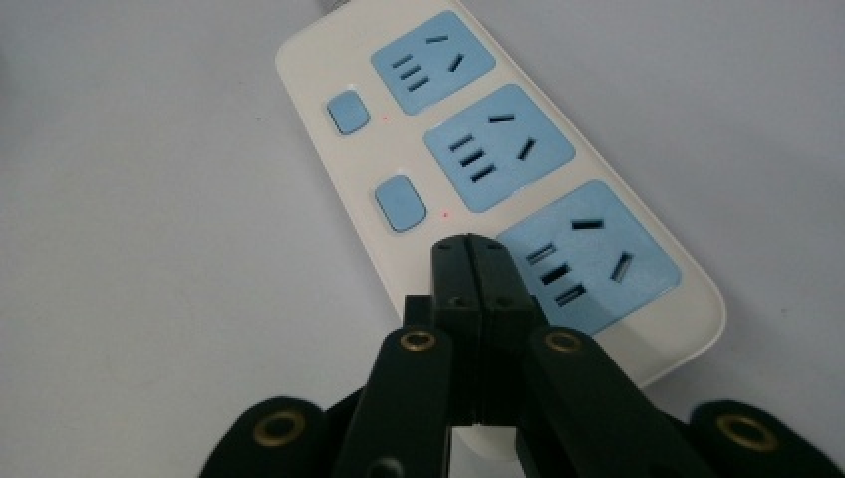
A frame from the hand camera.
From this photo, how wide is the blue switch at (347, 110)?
11 mm

